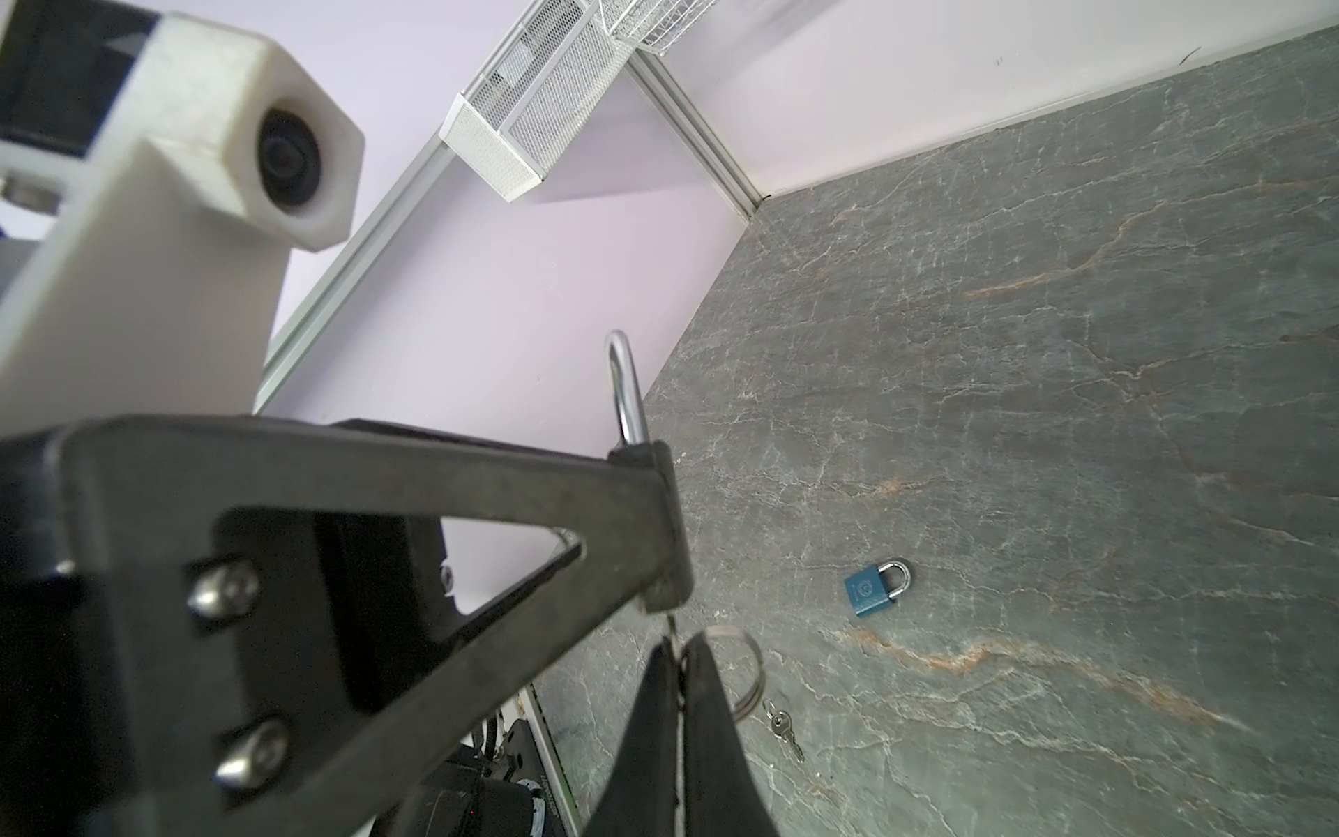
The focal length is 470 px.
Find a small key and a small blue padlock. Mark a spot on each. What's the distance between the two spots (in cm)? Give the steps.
Small key: at (778, 719), depth: about 31.9 cm
Small blue padlock: at (872, 597), depth: about 30.8 cm
Offset in the image plane: about 10.1 cm
Depth offset = 31.9 - 30.8 = 1.1 cm
Distance = sqrt(offset in the image plane^2 + depth offset^2) = sqrt(10.1^2 + 1.1^2) = 10.2 cm
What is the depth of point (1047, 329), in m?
0.327
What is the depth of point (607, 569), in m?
0.076
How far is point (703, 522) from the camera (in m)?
0.472
